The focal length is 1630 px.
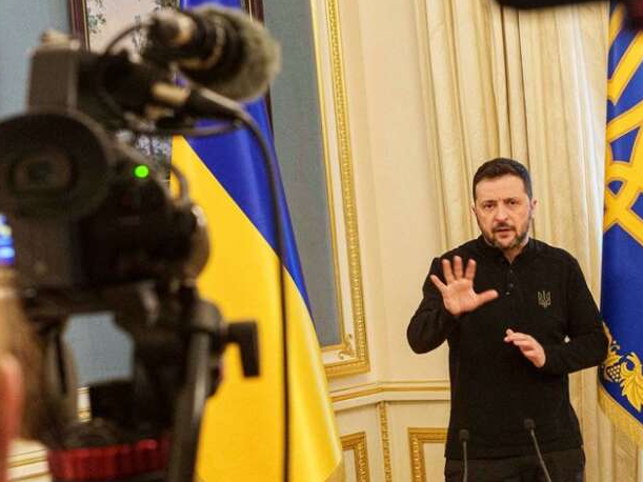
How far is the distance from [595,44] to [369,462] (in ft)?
5.42

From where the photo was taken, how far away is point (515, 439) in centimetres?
460

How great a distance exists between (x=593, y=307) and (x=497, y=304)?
28cm

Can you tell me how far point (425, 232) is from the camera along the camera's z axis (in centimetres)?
584

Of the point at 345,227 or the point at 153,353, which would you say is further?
the point at 345,227

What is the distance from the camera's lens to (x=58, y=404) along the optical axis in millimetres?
1425

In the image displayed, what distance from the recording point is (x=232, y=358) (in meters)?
4.43

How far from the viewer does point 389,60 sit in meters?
5.88

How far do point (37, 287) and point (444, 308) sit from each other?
336 centimetres

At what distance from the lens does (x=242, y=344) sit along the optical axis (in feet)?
4.93

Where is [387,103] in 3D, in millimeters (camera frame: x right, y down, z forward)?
(233, -492, 5891)

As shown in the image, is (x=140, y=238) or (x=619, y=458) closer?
(x=140, y=238)

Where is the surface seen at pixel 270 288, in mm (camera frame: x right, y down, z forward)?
(-146, 137, 4656)

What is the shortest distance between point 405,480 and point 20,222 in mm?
4653

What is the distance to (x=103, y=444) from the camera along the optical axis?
146 centimetres

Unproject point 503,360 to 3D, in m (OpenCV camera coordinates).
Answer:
(0.50, 0.33, 4.61)

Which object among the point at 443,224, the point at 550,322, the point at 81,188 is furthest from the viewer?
the point at 443,224

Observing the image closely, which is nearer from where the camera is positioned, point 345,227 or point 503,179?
point 503,179

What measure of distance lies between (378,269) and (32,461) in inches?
67.1

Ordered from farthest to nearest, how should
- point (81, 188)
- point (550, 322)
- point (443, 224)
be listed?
1. point (443, 224)
2. point (550, 322)
3. point (81, 188)

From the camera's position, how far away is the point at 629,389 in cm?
487

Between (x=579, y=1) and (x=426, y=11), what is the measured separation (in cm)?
491

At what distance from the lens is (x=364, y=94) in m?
5.94
